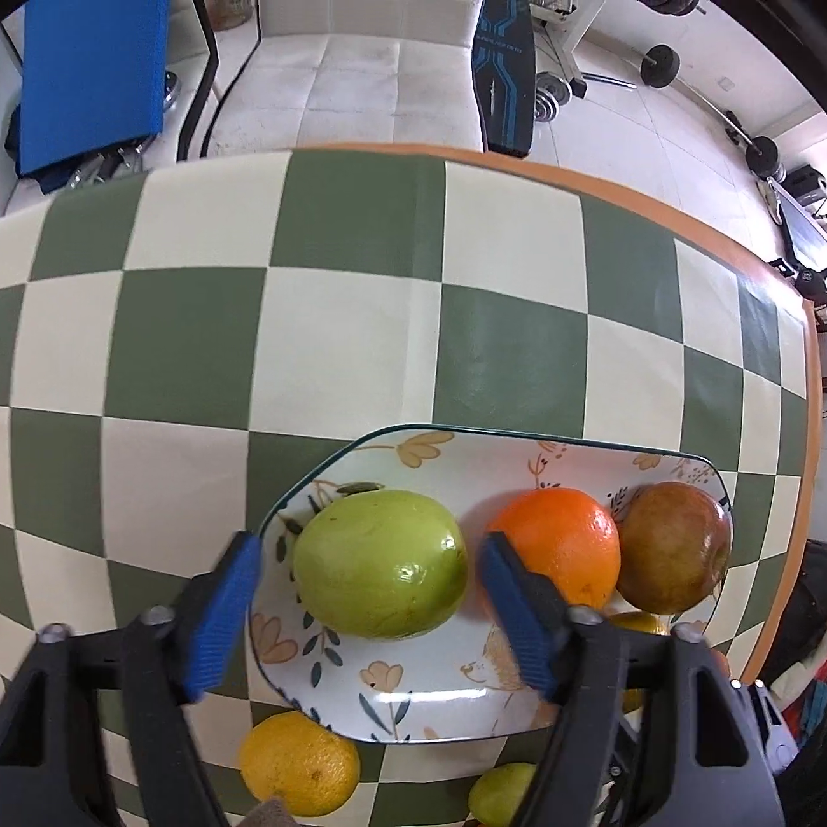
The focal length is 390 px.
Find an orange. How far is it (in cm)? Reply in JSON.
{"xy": [558, 546], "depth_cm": 12.2}
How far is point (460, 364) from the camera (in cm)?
17.1
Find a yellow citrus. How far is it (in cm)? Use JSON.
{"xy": [300, 764], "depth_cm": 12.8}
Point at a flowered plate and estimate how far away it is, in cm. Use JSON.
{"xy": [428, 700], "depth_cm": 16.6}
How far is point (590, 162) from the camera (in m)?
0.903
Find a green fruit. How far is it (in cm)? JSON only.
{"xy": [380, 562], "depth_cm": 11.1}
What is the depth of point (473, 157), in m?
0.175
